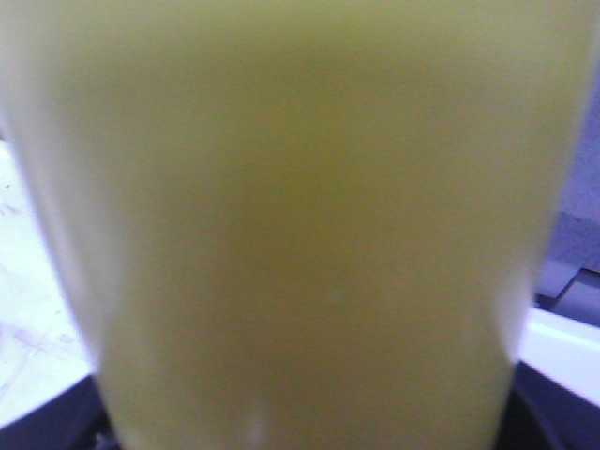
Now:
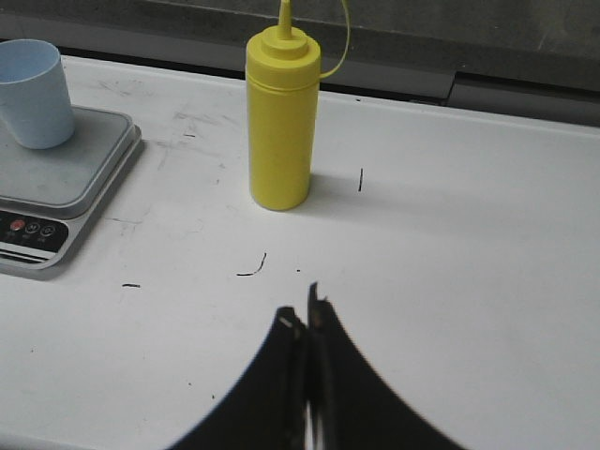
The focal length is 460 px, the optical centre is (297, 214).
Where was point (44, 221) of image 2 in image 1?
out of view
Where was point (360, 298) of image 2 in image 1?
out of view
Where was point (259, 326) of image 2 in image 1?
out of view
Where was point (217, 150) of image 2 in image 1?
hidden
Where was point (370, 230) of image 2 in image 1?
out of view
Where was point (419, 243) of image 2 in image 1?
out of view
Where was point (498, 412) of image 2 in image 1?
out of view
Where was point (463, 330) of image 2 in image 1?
out of view
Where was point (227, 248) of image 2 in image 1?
out of view
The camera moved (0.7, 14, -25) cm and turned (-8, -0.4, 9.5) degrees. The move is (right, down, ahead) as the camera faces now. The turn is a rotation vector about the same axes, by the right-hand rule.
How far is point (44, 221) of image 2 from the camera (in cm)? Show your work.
In image 1: out of view, so can't triangulate
Depth: about 42.1 cm
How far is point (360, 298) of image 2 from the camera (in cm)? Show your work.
In image 1: out of view, so can't triangulate
Depth: about 41.0 cm
